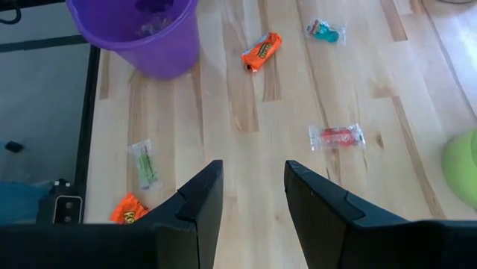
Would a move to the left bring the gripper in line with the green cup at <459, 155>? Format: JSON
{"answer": false}
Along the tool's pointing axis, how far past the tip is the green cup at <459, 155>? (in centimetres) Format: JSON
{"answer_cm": 17.2}
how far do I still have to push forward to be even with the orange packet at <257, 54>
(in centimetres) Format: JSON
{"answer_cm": 32.2}
